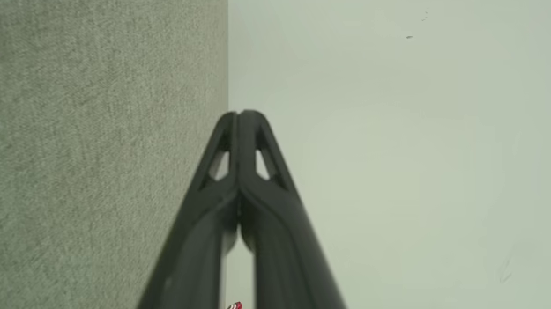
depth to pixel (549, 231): 0.46 m.
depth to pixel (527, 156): 0.43 m.
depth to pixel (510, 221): 0.46 m.
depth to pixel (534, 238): 0.47 m.
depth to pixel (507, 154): 0.43 m.
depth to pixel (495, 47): 0.39 m.
